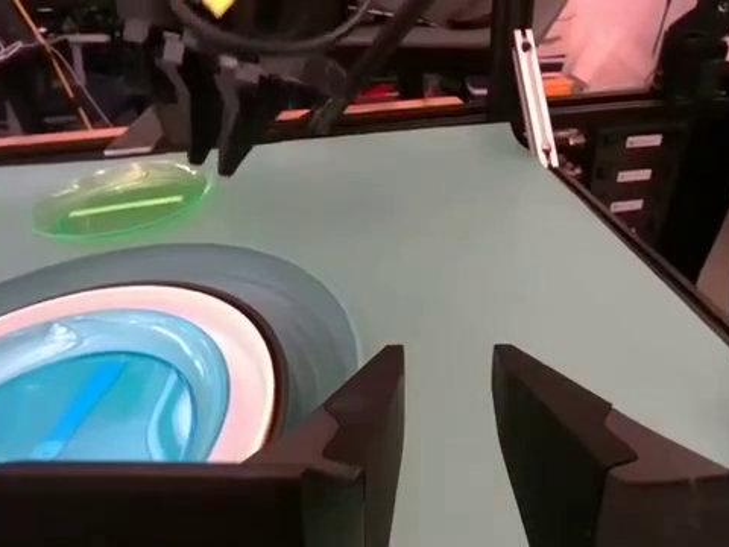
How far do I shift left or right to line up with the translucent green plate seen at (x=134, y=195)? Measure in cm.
For the translucent green plate seen at (x=134, y=195): 26.0 centimetres to the left.

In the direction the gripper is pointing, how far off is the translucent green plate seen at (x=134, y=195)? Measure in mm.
Approx. 358 millimetres.

